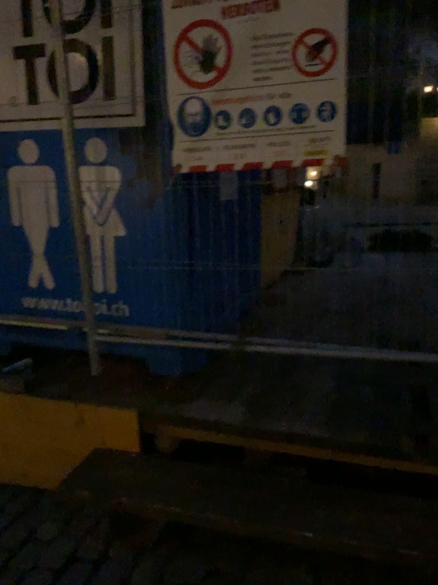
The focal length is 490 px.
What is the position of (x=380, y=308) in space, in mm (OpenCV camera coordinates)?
(1079, 148, 3234)

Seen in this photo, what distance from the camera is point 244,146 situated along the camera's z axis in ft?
5.44

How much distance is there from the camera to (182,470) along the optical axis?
6.07ft

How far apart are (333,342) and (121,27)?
6.27 ft

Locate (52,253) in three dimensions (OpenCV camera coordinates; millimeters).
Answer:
(-716, -140, 2111)

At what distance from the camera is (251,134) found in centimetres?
164

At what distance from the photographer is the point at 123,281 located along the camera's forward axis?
6.65 ft

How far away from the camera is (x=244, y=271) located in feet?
9.43

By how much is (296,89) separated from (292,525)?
1.38 meters

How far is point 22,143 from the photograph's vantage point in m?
2.04

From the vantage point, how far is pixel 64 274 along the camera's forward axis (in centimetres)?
211

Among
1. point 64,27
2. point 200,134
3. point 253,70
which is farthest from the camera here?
point 64,27

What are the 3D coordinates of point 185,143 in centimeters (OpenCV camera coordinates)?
(-12, -50, 172)

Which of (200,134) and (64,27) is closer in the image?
(200,134)

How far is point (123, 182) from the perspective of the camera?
6.33 feet

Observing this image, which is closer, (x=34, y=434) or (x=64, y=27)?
(x=64, y=27)

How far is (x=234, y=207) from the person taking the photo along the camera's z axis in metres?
2.67

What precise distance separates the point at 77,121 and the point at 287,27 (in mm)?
892

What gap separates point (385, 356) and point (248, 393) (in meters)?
0.63

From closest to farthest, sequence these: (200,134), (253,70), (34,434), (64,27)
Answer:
(253,70) → (200,134) → (64,27) → (34,434)

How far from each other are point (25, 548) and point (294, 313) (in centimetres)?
194

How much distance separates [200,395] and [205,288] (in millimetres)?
469

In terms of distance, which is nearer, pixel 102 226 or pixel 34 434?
pixel 102 226
